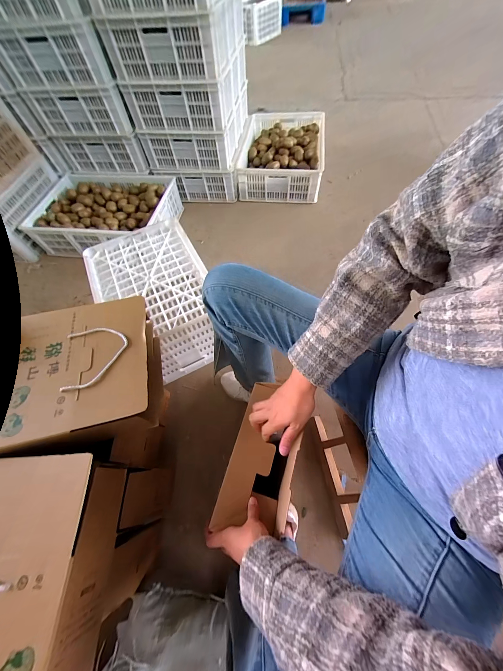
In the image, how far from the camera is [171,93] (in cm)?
91.6

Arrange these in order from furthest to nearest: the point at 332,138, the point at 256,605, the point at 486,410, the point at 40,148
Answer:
1. the point at 332,138
2. the point at 40,148
3. the point at 256,605
4. the point at 486,410

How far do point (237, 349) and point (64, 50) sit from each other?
4.029 feet

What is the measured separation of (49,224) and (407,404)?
4.961 ft

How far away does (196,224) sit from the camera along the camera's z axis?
1257mm

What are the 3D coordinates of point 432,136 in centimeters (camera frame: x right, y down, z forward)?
(101.6, -111.5, 139.0)

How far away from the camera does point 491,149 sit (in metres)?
0.206

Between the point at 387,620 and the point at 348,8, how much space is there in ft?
9.467

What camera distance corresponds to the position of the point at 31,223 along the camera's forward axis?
3.643 feet

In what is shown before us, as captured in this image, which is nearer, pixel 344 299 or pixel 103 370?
pixel 344 299

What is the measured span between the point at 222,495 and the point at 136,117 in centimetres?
136.8

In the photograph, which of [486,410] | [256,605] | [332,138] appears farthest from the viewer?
[332,138]

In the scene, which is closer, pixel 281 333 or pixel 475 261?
pixel 475 261

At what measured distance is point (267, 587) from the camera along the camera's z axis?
30.7cm

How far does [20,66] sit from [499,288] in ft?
5.299

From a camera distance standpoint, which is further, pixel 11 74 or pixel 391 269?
pixel 11 74

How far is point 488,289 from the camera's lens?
0.637 ft

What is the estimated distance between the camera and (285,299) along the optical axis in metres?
0.458

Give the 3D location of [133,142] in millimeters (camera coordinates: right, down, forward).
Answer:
(-518, -849, 1090)

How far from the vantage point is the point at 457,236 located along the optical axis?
235 millimetres

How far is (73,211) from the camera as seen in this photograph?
1.168 meters

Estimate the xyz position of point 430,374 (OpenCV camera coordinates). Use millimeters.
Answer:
(208, 46, 288)

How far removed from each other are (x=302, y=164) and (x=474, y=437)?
1324mm
